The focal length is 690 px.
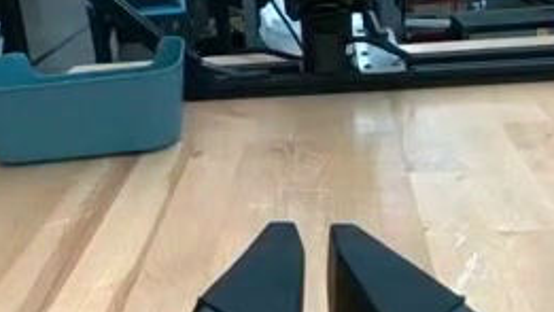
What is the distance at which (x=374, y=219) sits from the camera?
490 mm

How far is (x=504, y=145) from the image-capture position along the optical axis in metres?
0.594

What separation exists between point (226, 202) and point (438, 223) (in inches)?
6.22

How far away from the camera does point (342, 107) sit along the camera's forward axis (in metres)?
0.710

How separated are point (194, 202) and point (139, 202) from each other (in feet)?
0.149

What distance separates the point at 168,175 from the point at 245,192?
81 millimetres

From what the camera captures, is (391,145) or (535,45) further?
(535,45)

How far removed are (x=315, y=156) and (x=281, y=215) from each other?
0.112 meters

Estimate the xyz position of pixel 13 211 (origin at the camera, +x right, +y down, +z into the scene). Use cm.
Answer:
(-21.4, 4.5, 54.6)

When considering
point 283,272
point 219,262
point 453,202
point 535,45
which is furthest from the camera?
point 535,45

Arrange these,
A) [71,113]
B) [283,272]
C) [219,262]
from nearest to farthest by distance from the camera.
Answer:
1. [283,272]
2. [219,262]
3. [71,113]

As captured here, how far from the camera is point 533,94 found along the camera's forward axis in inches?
27.74

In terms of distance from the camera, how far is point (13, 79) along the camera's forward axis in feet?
2.363

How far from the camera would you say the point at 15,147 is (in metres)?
0.621

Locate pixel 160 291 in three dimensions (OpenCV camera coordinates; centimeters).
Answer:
(-7.3, 8.4, 42.6)

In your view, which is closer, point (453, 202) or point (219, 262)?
point (219, 262)

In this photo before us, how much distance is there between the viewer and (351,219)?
0.495 m

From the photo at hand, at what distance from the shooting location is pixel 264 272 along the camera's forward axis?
3.34 inches

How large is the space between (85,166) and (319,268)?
21.96 inches

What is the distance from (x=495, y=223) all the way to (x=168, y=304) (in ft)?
0.738

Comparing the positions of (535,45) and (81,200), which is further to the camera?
(535,45)

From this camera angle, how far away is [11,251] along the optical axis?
0.484 metres

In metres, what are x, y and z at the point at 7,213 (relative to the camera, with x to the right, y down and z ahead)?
(-0.218, 0.046, 0.543)
